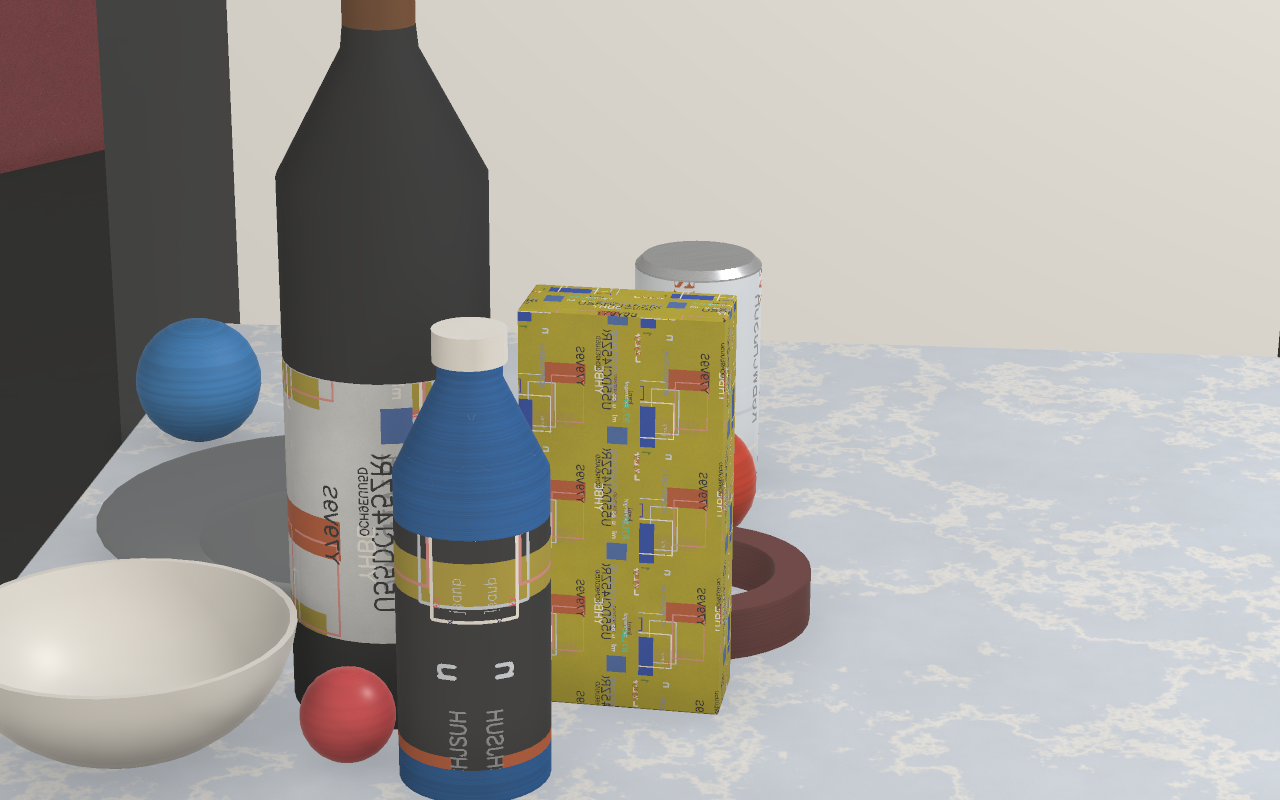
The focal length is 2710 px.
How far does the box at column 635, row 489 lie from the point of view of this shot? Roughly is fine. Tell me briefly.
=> I'd say 1143 mm.
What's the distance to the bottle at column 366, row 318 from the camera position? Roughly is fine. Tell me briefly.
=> That's 1095 mm.
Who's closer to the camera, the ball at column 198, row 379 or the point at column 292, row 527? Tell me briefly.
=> The point at column 292, row 527 is nearer.
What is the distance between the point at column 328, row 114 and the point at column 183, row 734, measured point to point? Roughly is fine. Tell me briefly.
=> Close to 256 mm.
